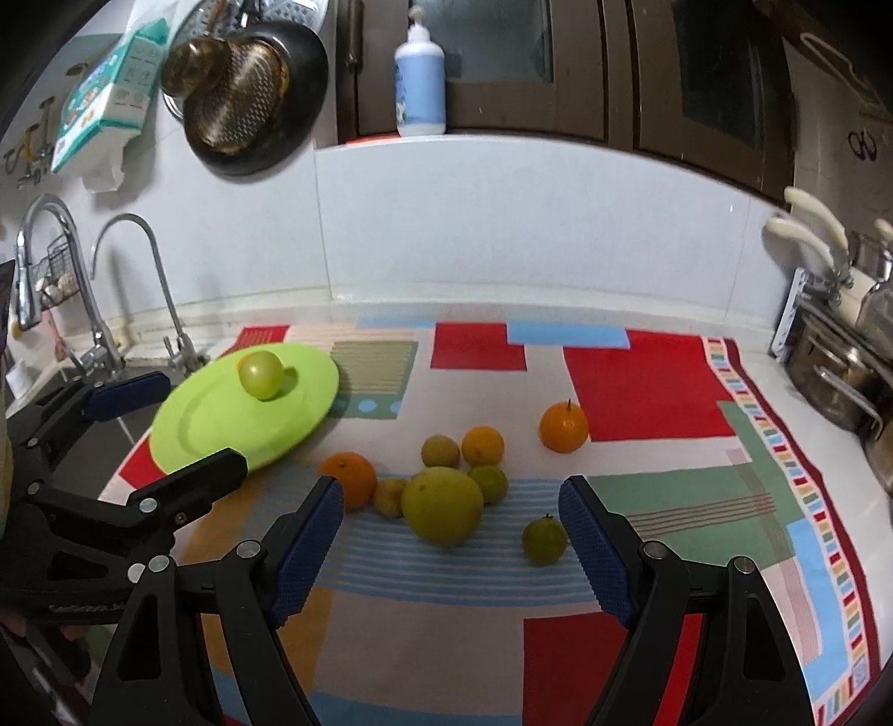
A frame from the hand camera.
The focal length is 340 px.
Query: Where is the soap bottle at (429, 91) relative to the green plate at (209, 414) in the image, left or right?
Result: right
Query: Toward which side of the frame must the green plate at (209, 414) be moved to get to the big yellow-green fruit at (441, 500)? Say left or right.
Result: right
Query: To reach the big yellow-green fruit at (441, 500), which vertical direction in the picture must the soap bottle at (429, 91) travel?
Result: down
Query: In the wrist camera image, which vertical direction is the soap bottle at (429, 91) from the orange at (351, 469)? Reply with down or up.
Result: up
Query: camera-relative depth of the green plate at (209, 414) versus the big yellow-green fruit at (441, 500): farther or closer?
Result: farther
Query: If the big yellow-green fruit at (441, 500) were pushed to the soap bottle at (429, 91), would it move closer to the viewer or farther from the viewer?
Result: farther
